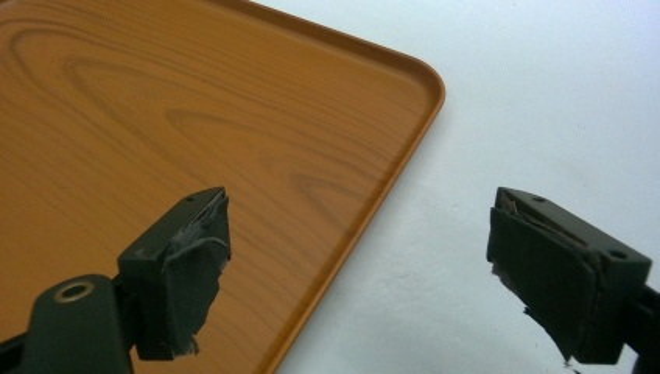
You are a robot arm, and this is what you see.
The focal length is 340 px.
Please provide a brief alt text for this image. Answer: Corner of a wood-grain tray beneath an open gripper
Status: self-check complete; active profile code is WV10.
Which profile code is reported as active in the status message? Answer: WV10
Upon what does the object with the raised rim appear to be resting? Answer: On a pale, whitish surface
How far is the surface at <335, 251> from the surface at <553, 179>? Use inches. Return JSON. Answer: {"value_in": 5.2}
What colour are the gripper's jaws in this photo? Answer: The gripper's jaws are black.
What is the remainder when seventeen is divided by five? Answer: The remainder is two.
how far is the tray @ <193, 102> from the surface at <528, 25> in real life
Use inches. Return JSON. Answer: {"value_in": 10.7}
